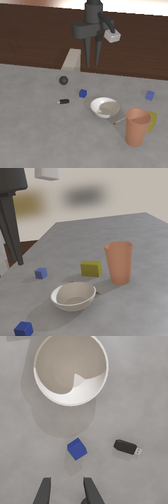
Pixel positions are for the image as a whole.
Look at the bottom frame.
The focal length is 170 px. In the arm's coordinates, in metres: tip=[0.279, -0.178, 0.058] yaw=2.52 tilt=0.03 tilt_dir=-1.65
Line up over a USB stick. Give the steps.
USB stick: at (127, 447)
Where the gripper would land: (66, 433)
Gap right in the image ≈ 0.107 m
Gap up in the image ≈ -0.023 m
Image right, in the arm's axes = (cos(yaw), sin(yaw)) = (cos(2.52), sin(2.52)) = (-0.813, 0.582)
Image up, in the arm's axes = (-sin(yaw), cos(yaw)) = (-0.582, -0.813)
Move = gap right × image right + gap up × image up = 0.107 × (-0.813, 0.582) + (-0.023) × (-0.582, -0.813) = (-0.074, 0.081) m
New position = tip + move = (0.279, -0.178) + (-0.074, 0.081) = (0.205, -0.097) m
Distance to move = √((-0.074)² + 0.081²) = 0.110 m
Lined up before moving (within 0.02 m)? 0.110 ≥ 0.02, so no
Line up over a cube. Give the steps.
Cube: at (76, 449)
Where the gripper would land: (66, 433)
Gap right in the image ≈ 0.017 m
Gap up in the image ≈ -0.020 m
Image right, in the arm's axes = (cos(yaw), sin(yaw)) = (cos(2.52), sin(2.52)) = (-0.813, 0.582)
Image up, in the arm's axes = (-sin(yaw), cos(yaw)) = (-0.582, -0.813)
Move = gap right × image right + gap up × image up = 0.017 × (-0.813, 0.582) + (-0.020) × (-0.582, -0.813) = (-0.002, 0.026) m
New position = tip + move = (0.279, -0.178) + (-0.002, 0.026) = (0.277, -0.152) m
Distance to move = √((-0.002)² + 0.026²) = 0.026 m
Lined up before moving (within 0.02 m)? 0.026 ≥ 0.02, so no
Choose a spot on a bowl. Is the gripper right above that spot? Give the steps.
Bowl: at (71, 369)
Where the gripper would land: (66, 433)
Gap right in the image ≈ 0.007 m
Gap up in the image ≈ 0.110 m
Image right, in the arm's axes = (cos(yaw), sin(yaw)) = (cos(2.52), sin(2.52)) = (-0.813, 0.582)
Image up, in the arm's axes = (-sin(yaw), cos(yaw)) = (-0.582, -0.813)
Move = gap right × image right + gap up × image up = 0.007 × (-0.813, 0.582) + 0.110 × (-0.582, -0.813) = (-0.070, -0.085) m
New position = tip + move = (0.279, -0.178) + (-0.070, -0.085) = (0.209, -0.263) m
Distance to move = √((-0.070)² + (-0.085)²) = 0.110 m
Lined up (within 0.02 m)? 0.110 ≥ 0.02, so no
